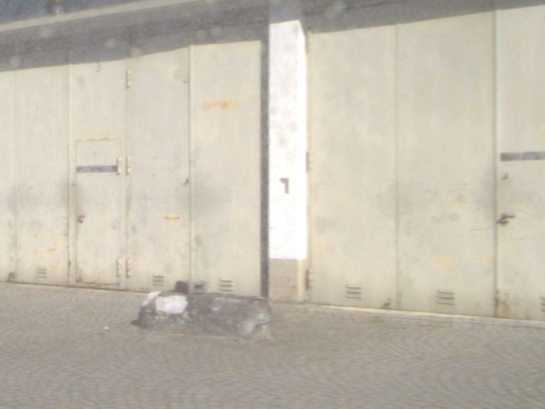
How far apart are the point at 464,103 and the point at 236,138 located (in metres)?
2.85

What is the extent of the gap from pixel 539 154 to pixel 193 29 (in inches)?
180

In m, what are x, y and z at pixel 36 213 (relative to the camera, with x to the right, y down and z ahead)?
(-3.71, 0.14, 11.58)

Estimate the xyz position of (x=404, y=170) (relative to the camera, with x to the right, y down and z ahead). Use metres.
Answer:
(1.50, -0.38, 9.36)

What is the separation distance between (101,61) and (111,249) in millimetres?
2701

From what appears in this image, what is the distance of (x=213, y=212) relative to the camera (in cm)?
1035

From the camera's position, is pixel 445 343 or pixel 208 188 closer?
pixel 445 343

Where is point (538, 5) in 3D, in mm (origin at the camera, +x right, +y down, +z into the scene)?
(2802, -2069, 8809)

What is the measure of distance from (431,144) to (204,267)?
3.33 meters

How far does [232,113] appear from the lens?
10.2 metres

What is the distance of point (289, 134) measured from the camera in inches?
386

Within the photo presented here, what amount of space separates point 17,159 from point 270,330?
610cm

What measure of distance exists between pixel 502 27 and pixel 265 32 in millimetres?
2837

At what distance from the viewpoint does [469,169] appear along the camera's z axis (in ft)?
29.8

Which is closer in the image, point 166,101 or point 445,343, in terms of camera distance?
point 445,343

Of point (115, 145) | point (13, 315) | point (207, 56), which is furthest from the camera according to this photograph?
point (115, 145)

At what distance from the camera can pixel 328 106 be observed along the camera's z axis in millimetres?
9719

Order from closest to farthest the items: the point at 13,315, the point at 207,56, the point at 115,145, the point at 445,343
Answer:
the point at 445,343, the point at 13,315, the point at 207,56, the point at 115,145

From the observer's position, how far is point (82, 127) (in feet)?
36.9

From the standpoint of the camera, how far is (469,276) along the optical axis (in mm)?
9100

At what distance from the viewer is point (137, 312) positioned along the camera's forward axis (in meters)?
9.37

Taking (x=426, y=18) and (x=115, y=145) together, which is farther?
(x=115, y=145)

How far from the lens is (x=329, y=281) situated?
31.9 feet
